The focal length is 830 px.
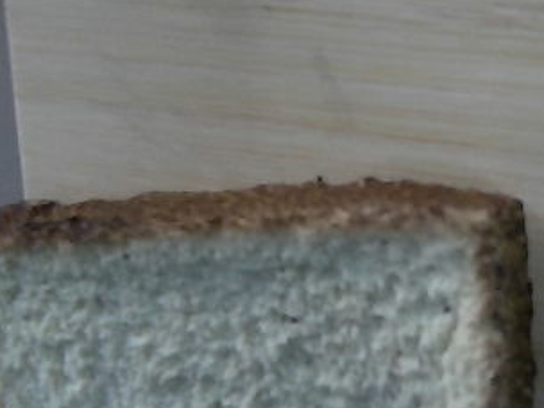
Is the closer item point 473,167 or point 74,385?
point 473,167

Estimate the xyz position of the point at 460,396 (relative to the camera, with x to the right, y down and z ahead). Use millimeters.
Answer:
(33, 34, 142)

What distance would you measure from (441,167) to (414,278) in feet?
0.075

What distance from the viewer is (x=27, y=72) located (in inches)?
7.06

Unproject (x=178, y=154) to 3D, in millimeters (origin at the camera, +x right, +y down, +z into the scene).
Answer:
(-18, -10, 171)

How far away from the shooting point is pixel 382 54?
0.150m

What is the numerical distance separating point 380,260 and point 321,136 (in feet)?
0.095

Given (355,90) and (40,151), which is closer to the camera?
(355,90)

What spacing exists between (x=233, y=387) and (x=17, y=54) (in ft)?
0.266

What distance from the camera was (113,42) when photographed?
0.557 ft

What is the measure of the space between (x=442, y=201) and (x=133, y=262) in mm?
59

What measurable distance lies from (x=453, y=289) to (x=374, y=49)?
0.150ft

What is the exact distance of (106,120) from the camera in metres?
0.175

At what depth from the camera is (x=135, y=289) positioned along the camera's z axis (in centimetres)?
16.0

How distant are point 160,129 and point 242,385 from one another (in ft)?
0.175

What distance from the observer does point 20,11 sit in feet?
0.577

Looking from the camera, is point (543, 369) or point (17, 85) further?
point (17, 85)

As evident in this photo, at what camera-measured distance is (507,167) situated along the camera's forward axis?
146mm

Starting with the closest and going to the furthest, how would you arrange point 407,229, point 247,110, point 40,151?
point 407,229 < point 247,110 < point 40,151

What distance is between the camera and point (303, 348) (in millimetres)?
151

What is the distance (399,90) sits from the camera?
0.493 feet

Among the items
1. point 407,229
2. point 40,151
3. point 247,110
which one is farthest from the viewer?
point 40,151

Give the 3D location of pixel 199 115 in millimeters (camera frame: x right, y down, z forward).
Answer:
(-14, -17, 167)
